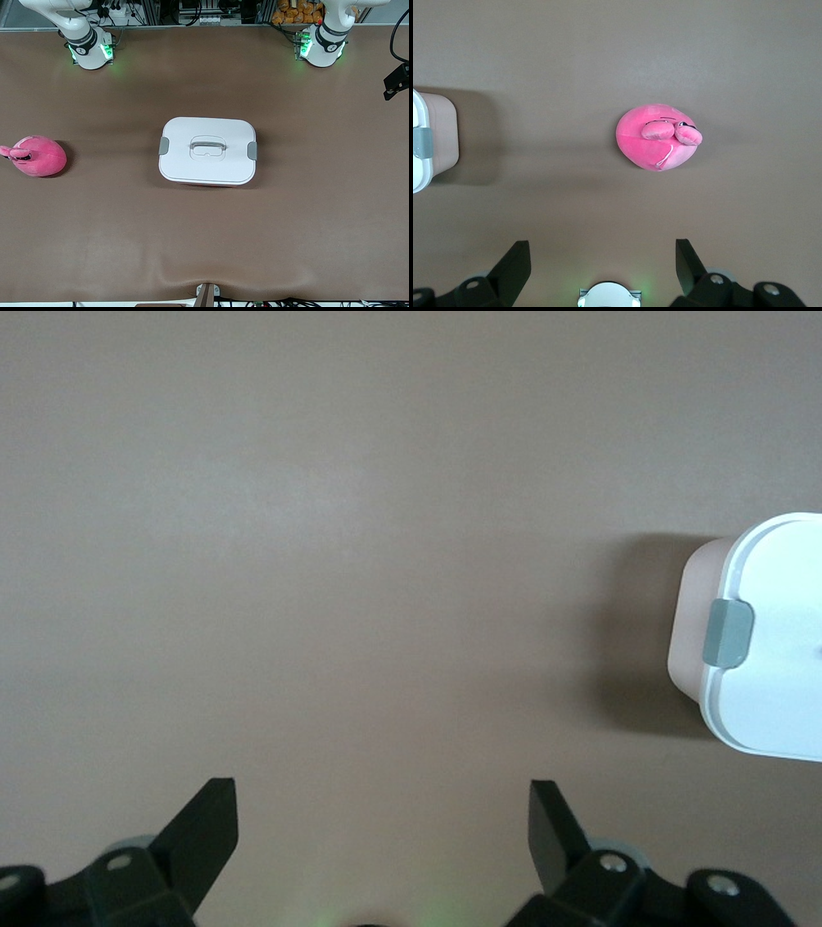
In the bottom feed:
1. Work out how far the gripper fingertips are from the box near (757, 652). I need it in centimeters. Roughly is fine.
Around 43 cm to the box near (757, 652).
